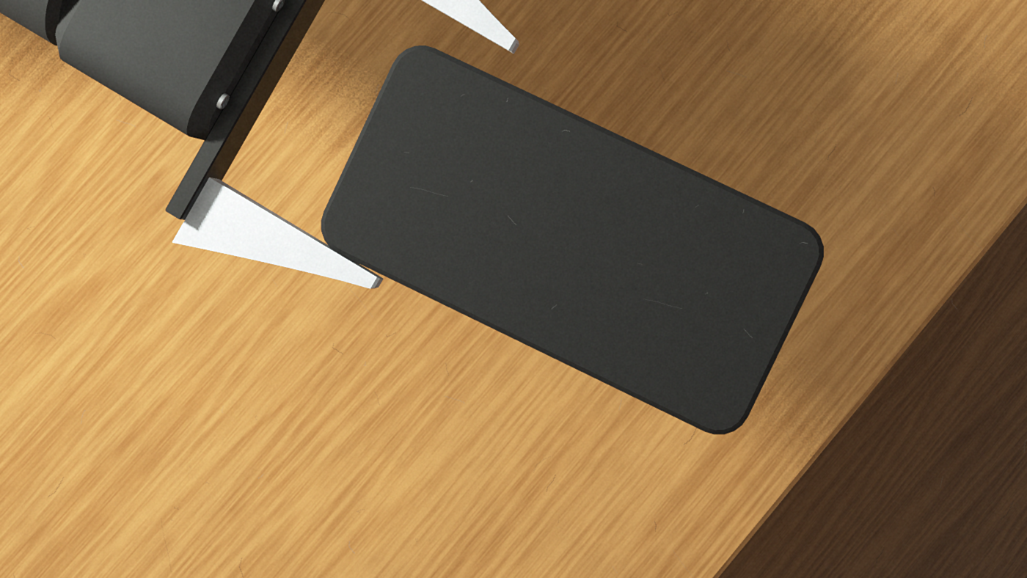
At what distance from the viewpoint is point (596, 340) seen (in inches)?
25.23

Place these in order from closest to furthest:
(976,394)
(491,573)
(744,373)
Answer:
(744,373), (491,573), (976,394)

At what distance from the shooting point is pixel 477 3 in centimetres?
64.6

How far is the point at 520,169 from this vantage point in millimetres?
644

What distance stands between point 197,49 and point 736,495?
401 millimetres

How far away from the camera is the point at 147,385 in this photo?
963 mm

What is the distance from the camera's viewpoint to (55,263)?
3.202 feet

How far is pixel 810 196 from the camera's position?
38.60 inches

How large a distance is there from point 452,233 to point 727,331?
8.8 cm

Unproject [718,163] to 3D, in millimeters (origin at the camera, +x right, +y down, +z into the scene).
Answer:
(95, -58, 984)

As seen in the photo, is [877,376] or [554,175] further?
[877,376]

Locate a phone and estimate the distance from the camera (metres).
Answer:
(572, 239), 0.642 metres

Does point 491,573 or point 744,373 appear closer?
point 744,373

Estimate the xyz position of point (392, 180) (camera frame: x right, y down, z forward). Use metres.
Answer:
(-0.037, -0.033, 0.649)

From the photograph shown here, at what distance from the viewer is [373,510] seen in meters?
0.950

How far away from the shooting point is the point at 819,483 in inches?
69.52

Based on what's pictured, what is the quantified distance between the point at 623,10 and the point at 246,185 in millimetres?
195

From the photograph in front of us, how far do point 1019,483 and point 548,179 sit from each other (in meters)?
1.210
